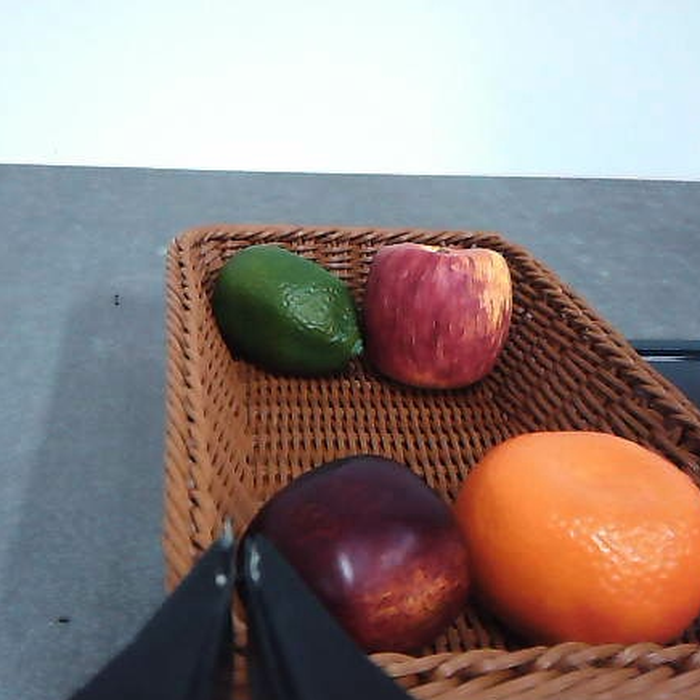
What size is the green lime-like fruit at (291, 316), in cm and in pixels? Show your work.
Actual span: about 8.1 cm
Edge pixels: (217, 281), (361, 349)
Span in the image = sqrt((361 - 217)^2 + (349 - 281)^2) = 159 px
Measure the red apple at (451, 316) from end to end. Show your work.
Actual span: about 6.7 cm
Edge pixels: (365, 312), (510, 320)
Span in the image = sqrt((510 - 365)^2 + (320 - 312)^2) = 145 px
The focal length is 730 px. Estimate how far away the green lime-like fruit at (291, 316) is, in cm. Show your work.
Depth = focal length * actual span / span in the image = 730 * 8.1 / 159 = 37.2 cm
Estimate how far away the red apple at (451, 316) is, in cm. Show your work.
Depth = focal length * actual span / span in the image = 730 * 6.7 / 145 = 33.7 cm
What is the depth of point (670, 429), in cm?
27.3
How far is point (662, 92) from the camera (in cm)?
69.8
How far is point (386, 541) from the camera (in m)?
0.20
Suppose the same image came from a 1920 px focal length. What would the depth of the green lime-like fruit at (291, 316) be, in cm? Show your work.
Depth = focal length * actual span / span in the image = 1920 * 8.1 / 159 = 97.8 cm
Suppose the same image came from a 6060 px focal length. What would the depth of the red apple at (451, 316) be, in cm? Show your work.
Depth = focal length * actual span / span in the image = 6060 * 6.7 / 145 = 280.0 cm
